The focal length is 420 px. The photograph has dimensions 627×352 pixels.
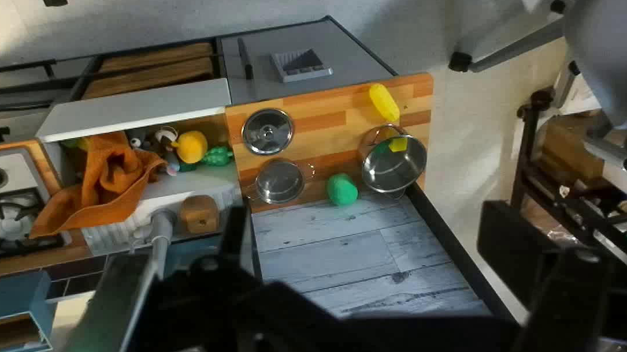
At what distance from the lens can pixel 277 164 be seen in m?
0.81

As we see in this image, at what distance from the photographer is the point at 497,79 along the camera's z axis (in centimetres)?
143.7

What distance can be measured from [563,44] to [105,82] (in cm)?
138.9

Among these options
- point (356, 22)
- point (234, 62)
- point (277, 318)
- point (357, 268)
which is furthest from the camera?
point (356, 22)

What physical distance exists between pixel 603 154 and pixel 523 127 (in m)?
0.48

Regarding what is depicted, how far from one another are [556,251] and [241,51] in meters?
1.08

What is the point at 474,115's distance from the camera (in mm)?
1490

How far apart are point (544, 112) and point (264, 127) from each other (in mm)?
1143

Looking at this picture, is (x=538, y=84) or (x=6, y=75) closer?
(x=6, y=75)

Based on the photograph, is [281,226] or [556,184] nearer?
[281,226]

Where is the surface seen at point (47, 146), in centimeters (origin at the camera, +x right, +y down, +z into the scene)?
(-47.6, -5.3, 73.9)

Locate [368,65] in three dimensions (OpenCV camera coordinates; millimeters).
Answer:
(124, -250, 963)

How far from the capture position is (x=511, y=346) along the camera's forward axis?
82 millimetres

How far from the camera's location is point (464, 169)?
5.250 feet

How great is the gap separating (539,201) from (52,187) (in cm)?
152.5

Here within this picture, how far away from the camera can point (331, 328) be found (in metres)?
0.08

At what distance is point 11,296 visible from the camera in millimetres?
743

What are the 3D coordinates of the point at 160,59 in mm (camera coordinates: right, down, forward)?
(-412, -316, 1130)

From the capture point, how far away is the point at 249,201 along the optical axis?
85.6cm

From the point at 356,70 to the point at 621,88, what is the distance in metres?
0.56

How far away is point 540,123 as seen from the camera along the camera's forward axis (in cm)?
153.6

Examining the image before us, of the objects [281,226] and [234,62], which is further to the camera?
[234,62]

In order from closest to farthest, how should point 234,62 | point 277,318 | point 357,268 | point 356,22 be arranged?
1. point 277,318
2. point 357,268
3. point 234,62
4. point 356,22
